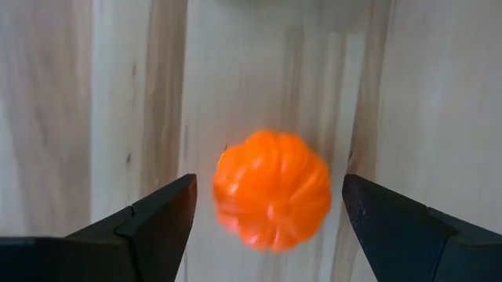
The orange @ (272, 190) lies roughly 0.4 in from the fingertips.
